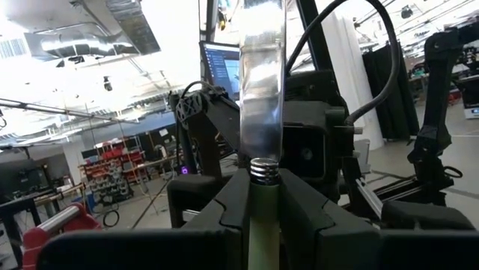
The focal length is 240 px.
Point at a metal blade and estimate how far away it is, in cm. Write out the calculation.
Location: (262, 90)
Opposite edges: (240, 80), (284, 81)
Span in the image = sqrt((284 - 240)^2 + (81 - 80)^2) = 44 px
Physical span: about 1.8 cm
Depth = focal length * physical span / span in the image = 240 * 1.8 / 44 = 9.8 cm
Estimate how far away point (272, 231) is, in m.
0.092
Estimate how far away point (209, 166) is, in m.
0.520
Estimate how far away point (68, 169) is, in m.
4.587
